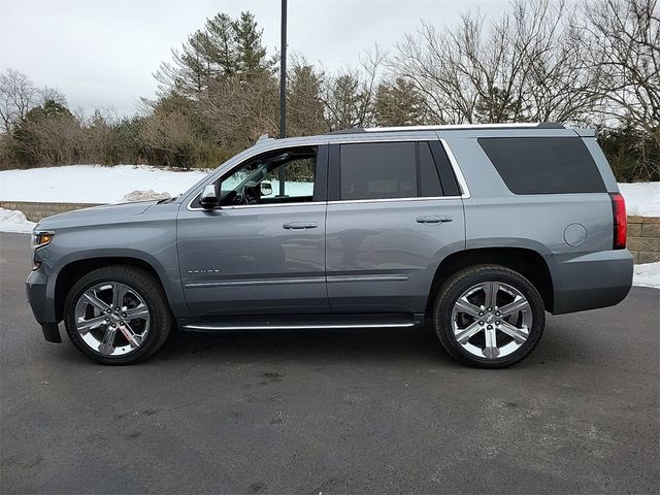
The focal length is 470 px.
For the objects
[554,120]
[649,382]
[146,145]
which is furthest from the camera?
[146,145]

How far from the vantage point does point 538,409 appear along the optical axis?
10.4ft

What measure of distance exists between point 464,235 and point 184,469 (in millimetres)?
2552

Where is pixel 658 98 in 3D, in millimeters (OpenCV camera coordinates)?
(9458, -4291, 13461)

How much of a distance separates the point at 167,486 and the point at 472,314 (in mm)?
2522

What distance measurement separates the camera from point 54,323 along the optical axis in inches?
154

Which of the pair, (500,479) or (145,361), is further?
(145,361)

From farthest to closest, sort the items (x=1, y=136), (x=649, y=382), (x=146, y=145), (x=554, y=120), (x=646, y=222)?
1. (x=1, y=136)
2. (x=146, y=145)
3. (x=554, y=120)
4. (x=646, y=222)
5. (x=649, y=382)

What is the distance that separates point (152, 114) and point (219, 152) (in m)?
6.57

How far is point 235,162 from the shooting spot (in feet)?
13.0

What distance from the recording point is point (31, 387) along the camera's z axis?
3.62 meters

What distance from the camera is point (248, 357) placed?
416cm

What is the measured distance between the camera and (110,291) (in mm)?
3934

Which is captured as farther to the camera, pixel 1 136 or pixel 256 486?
pixel 1 136

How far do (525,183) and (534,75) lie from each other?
12357 mm

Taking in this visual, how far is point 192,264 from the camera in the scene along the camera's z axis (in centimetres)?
382

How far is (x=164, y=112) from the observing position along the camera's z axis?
85.4ft

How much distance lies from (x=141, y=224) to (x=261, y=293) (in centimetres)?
114

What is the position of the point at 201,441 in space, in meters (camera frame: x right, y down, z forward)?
(-0.78, 1.18, 2.83)

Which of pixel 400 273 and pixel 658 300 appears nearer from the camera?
pixel 400 273

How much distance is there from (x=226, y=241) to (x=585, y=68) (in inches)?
549

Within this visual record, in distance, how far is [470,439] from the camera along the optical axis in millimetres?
2822

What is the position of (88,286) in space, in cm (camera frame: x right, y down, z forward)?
(-200, 32, 387)
